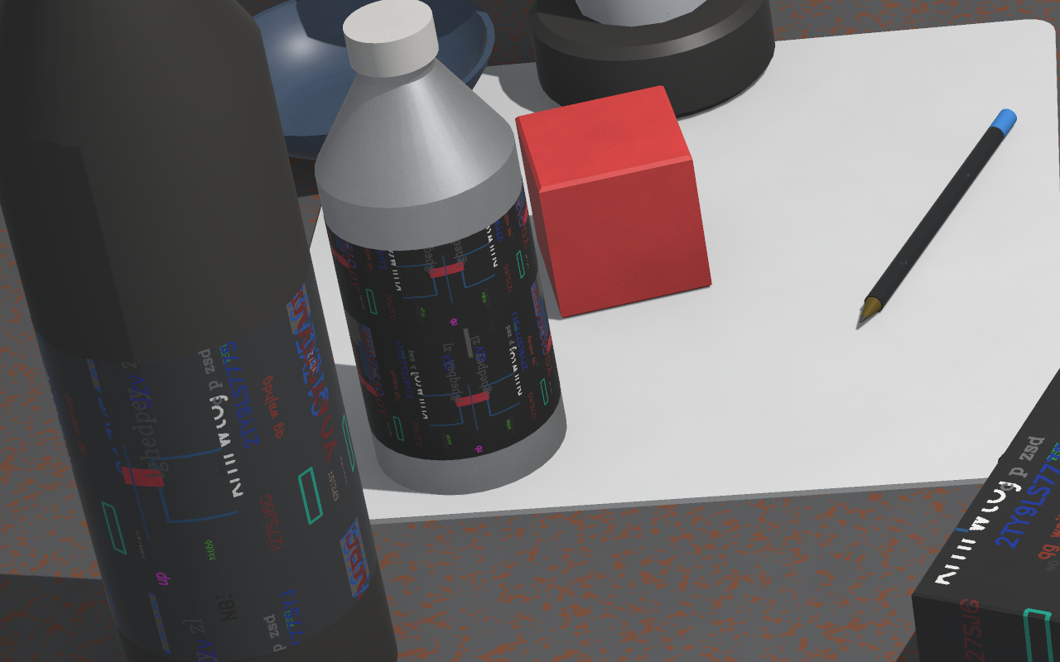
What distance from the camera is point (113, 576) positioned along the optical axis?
120.7 centimetres

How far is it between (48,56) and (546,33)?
449mm

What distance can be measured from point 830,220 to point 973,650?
0.347m

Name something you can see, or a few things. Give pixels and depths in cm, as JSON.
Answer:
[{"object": "pen", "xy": [937, 213], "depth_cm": 141.8}, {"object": "bottle", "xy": [436, 266], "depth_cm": 127.5}]

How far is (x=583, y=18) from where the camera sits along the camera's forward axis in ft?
5.011

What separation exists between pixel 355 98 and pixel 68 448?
6.42 inches

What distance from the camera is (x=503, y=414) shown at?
131.3cm

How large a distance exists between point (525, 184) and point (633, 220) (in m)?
0.113

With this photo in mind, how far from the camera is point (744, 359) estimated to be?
1369mm

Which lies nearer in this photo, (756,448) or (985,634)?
(985,634)

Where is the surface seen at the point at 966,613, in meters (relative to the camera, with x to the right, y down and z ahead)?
(0.127, 0.082, 1.112)

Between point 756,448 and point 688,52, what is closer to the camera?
point 756,448

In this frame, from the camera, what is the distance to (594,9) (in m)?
1.521

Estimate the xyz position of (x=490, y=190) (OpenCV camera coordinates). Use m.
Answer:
(-0.013, -0.047, 1.272)

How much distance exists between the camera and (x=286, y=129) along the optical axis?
1.553 meters

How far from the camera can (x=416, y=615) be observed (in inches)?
50.24

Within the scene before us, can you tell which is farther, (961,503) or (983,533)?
(961,503)

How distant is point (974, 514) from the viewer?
3.757 ft
